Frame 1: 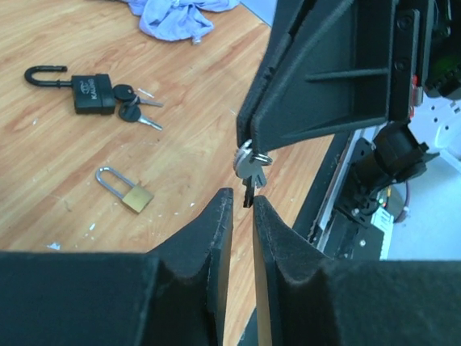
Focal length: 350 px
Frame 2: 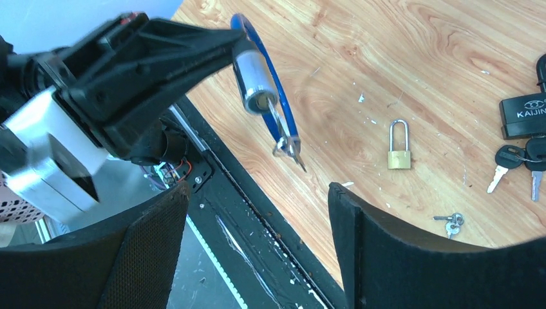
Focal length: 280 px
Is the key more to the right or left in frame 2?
Right.
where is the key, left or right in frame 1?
Left.
